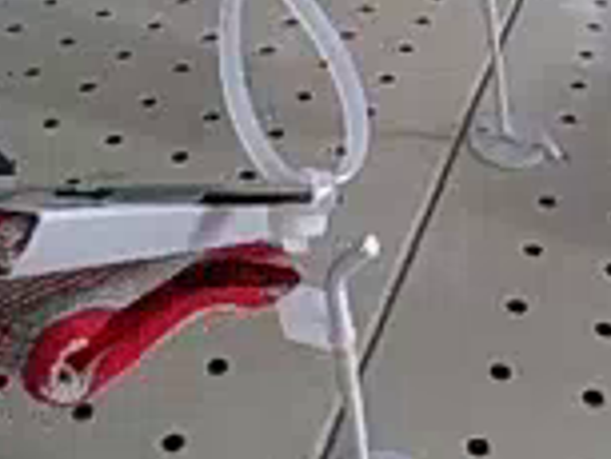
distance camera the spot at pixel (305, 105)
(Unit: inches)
approx. 14.7 inches
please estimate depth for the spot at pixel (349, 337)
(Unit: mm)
approx. 184 millimeters
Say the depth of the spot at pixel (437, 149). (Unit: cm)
approx. 35.2 centimeters
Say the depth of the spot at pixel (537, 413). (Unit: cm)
approx. 25.6 centimeters
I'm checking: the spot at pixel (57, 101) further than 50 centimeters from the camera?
no
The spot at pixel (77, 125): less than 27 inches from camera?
yes
